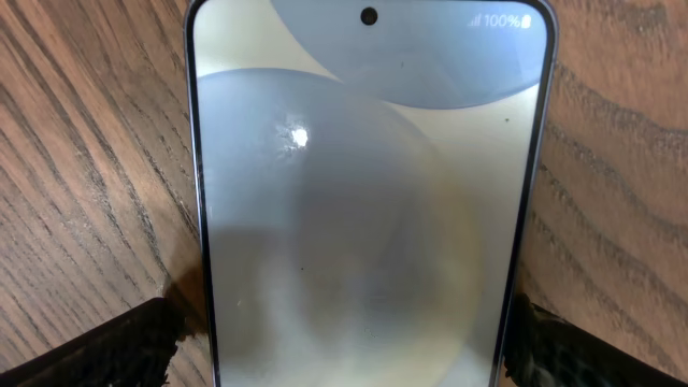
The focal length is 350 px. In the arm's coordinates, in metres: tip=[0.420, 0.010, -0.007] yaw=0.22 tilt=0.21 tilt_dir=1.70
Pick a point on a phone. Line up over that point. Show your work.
Phone: at (366, 194)
Spot straight below the gripper: (341, 317)
Gap right in the image ≈ 0.006 m
Gap up in the image ≈ 0.036 m
Image right, in the arm's axes = (cos(yaw), sin(yaw)) = (cos(0.22), sin(0.22)) = (0.976, 0.218)
Image up, in the arm's axes = (-sin(yaw), cos(yaw)) = (-0.218, 0.976)
Move = gap right × image right + gap up × image up = 0.006 × (0.976, 0.218) + 0.036 × (-0.218, 0.976) = (-0.002, 0.036) m
New position = tip + move = (0.420, 0.010) + (-0.002, 0.036) = (0.418, 0.046) m
Distance to move = √((-0.002)² + 0.036²) = 0.036 m
Lined up before moving (within 0.02 m)? 0.036 ≥ 0.02, so no
